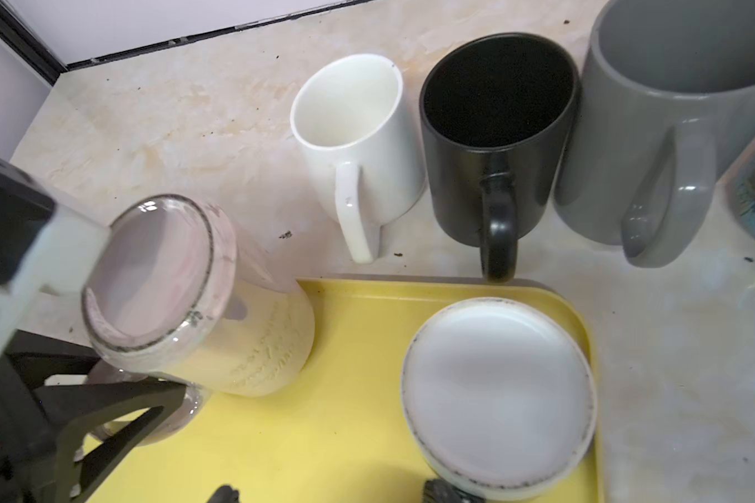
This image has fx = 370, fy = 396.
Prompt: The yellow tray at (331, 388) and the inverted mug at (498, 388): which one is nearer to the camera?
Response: The inverted mug.

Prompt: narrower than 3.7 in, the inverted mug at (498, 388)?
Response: Yes.

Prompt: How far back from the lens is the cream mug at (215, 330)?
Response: 17.2 cm.

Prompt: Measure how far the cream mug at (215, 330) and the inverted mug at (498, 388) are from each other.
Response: 12.1 cm.

